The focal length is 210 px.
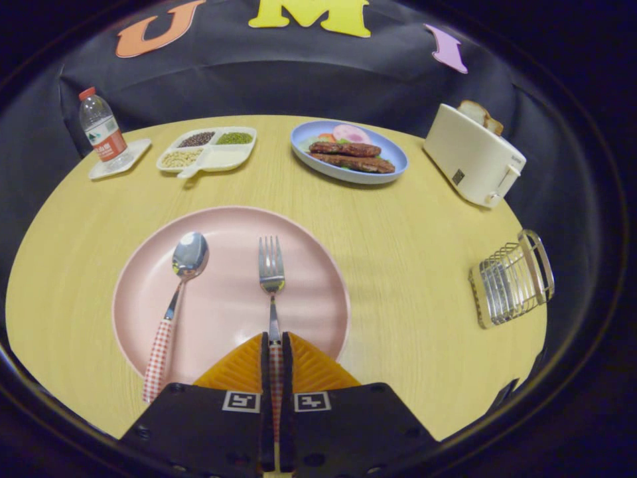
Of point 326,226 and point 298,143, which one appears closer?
point 326,226

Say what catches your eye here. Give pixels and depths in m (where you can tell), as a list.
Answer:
- spoon [179,292]: 0.156 m
- water bottle [101,129]
- wire cutlery holder [511,279]
- white toaster [473,156]
- pink plate [310,279]: 0.190 m
- fork [271,279]: 0.182 m

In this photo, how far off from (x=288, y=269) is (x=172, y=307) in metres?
0.11

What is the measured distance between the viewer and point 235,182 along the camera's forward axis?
0.27 m

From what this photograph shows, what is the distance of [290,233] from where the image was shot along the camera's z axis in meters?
0.20

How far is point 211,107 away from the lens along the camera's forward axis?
0.47 metres

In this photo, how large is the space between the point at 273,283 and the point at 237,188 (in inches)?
6.44

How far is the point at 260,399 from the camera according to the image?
56 millimetres

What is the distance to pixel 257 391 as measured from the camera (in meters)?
0.07

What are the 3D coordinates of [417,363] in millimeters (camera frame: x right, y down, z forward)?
(108, 141, 163)

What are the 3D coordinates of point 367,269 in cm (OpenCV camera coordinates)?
(5.3, 3.6, 22.3)

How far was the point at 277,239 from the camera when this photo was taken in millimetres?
207

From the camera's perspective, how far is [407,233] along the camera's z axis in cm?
26.4

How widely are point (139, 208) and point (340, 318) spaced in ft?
0.98

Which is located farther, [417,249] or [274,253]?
[417,249]

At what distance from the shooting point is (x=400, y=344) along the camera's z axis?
0.17 meters

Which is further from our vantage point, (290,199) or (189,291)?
(290,199)

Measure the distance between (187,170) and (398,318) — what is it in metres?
0.34
